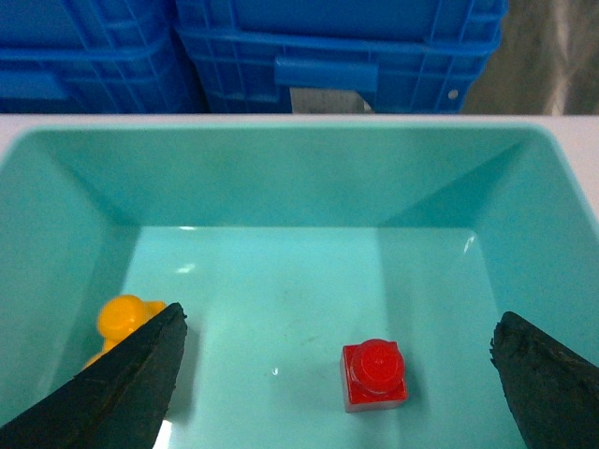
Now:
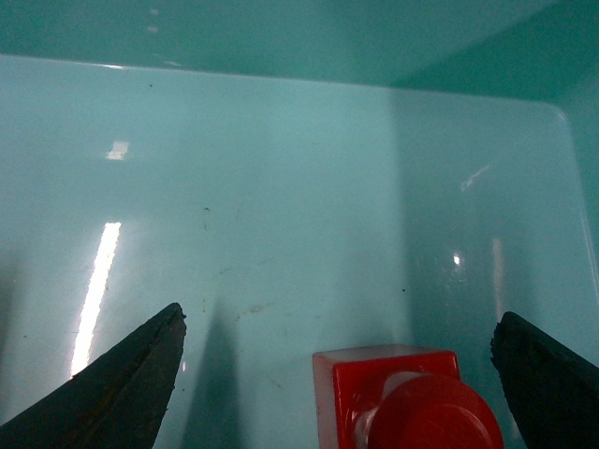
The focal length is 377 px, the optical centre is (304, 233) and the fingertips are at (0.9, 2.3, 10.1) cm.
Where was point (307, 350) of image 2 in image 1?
[337, 359]
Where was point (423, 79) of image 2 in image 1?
[394, 222]
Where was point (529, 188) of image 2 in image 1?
[456, 273]
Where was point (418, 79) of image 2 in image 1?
[391, 222]
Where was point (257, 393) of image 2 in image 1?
[312, 380]
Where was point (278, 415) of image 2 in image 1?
[322, 391]
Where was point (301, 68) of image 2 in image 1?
[320, 221]
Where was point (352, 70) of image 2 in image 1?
[353, 222]
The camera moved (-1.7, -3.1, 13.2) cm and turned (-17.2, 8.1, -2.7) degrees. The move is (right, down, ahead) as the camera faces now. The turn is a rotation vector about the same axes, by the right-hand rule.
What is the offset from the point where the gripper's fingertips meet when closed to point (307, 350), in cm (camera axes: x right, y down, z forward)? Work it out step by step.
Same point in image 1: (337, 359)
Lens distortion: small
Corrected for the turn = (337, 359) rotated by (17.2, -8.1, 2.7) degrees = (280, 241)
Shift in y = 241 - 350 = -109 px
Pixels from centre = 241 - 233 = 8 px
Depth = (focal length * move down - pixels from centre * move ahead) / shift = (377 * (-3.1) - 8 * 13.2) / (-109) = (-1168.7 - 105.6) / (-109) = -1274.3 / (-109) = 11.7 cm
Right of the camera = (x - centre x) * depth / focal length = (307 - 304) * 11.7 / 377 = 0.1 cm
Down from the camera = (y - centre y) * depth / focal length = (350 - 233) * 11.7 / 377 = 3.6 cm
From the fingertips = (right, down, depth) - fingertips = (0.1, 3.6, 11.7) - (0.9, 2.3, 10.1) = (-0.8, 1.3, 1.6) cm
Would closing now pinch that exact spot? no
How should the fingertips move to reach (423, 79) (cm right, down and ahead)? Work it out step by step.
Same point in image 1: (394, 222)
Lens distortion: small
Corrected for the turn = (394, 222) rotated by (17.2, -8.1, 2.7) degrees = (345, 109)
Shift in x = 345 - 423 = -78 px
Pixels from centre = 345 - 304 = 41 px
Depth = (focal length * move right - pixels from centre * move ahead) / shift = (377 * (-1.7) - 41 * 13.2) / (-78) = (-640.9 - 541.2) / (-78) = -1182.1 / (-78) = 15.2 cm
Right of the camera = (x - centre x) * depth / focal length = (423 - 304) * 15.2 / 377 = 4.8 cm
Down from the camera = (y - centre y) * depth / focal length = (79 - 233) * 15.2 / 377 = -6.2 cm
From the fingertips = (right, down, depth) - fingertips = (4.8, -6.2, 15.2) - (0.9, 2.3, 10.1) = (3.9, -8.5, 5.1) cm
Would closing now pinch that exact spot? no
